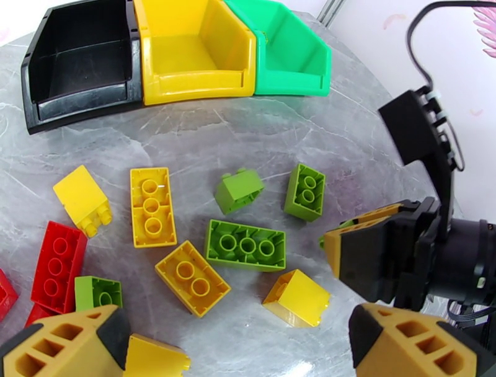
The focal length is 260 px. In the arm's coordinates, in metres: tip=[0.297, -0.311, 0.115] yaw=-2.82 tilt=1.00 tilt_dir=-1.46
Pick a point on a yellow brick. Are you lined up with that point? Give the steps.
Yellow brick: pixel (83, 199)
Spot straight below the gripper: (199, 321)
Gap right in the image ≈ -0.098 m
Gap up in the image ≈ 0.075 m
Image right, in the arm's axes = (cos(yaw), sin(yaw)) = (cos(-2.82), sin(-2.82)) = (-0.949, -0.316)
Image up, in the arm's axes = (-sin(yaw), cos(yaw)) = (0.316, -0.949)
Move = gap right × image right + gap up × image up = -0.098 × (-0.949, -0.316) + 0.075 × (0.316, -0.949) = (0.117, -0.040) m
New position = tip + move = (0.297, -0.311) + (0.117, -0.040) = (0.414, -0.351) m
Length of the move = √(0.117² + (-0.040)²) = 0.124 m
Lined up (within 0.02 m)? 0.124 ≥ 0.02, so no
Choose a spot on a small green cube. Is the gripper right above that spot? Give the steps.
Small green cube: pixel (95, 292)
Spot straight below the gripper: (199, 321)
Gap right in the image ≈ -0.077 m
Gap up in the image ≈ 0.011 m
Image right, in the arm's axes = (cos(yaw), sin(yaw)) = (cos(-2.82), sin(-2.82)) = (-0.949, -0.316)
Image up, in the arm's axes = (-sin(yaw), cos(yaw)) = (0.316, -0.949)
Move = gap right × image right + gap up × image up = -0.077 × (-0.949, -0.316) + 0.011 × (0.316, -0.949) = (0.077, 0.014) m
New position = tip + move = (0.297, -0.311) + (0.077, 0.014) = (0.374, -0.297) m
Length of the move = √(0.077² + 0.014²) = 0.078 m
Lined up (within 0.02 m)? 0.078 ≥ 0.02, so no
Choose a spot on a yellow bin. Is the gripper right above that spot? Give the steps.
Yellow bin: pixel (198, 51)
Spot straight below the gripper: (199, 321)
Gap right in the image ≈ -0.032 m
Gap up in the image ≈ 0.326 m
Image right, in the arm's axes = (cos(yaw), sin(yaw)) = (cos(-2.82), sin(-2.82)) = (-0.949, -0.316)
Image up, in the arm's axes = (-sin(yaw), cos(yaw)) = (0.316, -0.949)
Move = gap right × image right + gap up × image up = -0.032 × (-0.949, -0.316) + 0.326 × (0.316, -0.949) = (0.133, -0.299) m
New position = tip + move = (0.297, -0.311) + (0.133, -0.299) = (0.430, -0.610) m
Length of the move = √(0.133² + (-0.299)²) = 0.327 m
Lined up (within 0.02 m)? 0.327 ≥ 0.02, so no
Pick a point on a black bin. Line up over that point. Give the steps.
Black bin: pixel (81, 63)
Spot straight below the gripper: (199, 321)
Gap right in the image ≈ -0.184 m
Gap up in the image ≈ 0.267 m
Image right, in the arm's axes = (cos(yaw), sin(yaw)) = (cos(-2.82), sin(-2.82)) = (-0.949, -0.316)
Image up, in the arm's axes = (-sin(yaw), cos(yaw)) = (0.316, -0.949)
Move = gap right × image right + gap up × image up = -0.184 × (-0.949, -0.316) + 0.267 × (0.316, -0.949) = (0.259, -0.195) m
New position = tip + move = (0.297, -0.311) + (0.259, -0.195) = (0.556, -0.506) m
Length of the move = √(0.259² + (-0.195)²) = 0.324 m
Lined up to begin with (within 0.02 m)? 0.324 ≥ 0.02, so no
